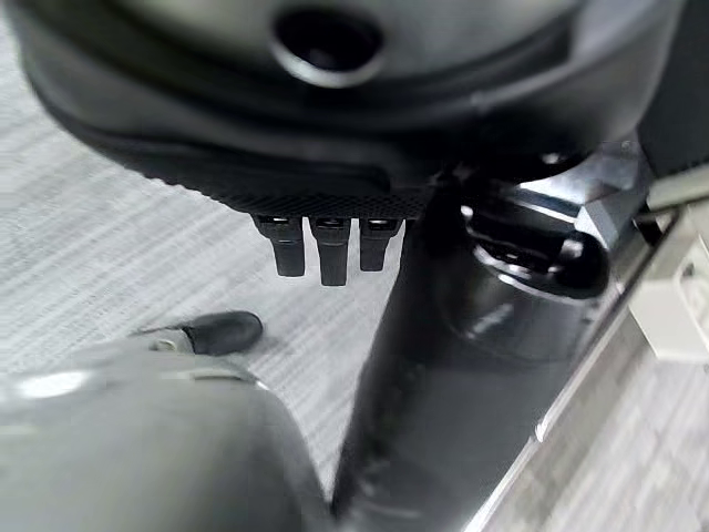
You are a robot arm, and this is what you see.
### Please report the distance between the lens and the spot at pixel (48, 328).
474 mm.

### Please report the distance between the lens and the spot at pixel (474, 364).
63 mm.

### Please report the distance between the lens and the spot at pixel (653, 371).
1005 mm.

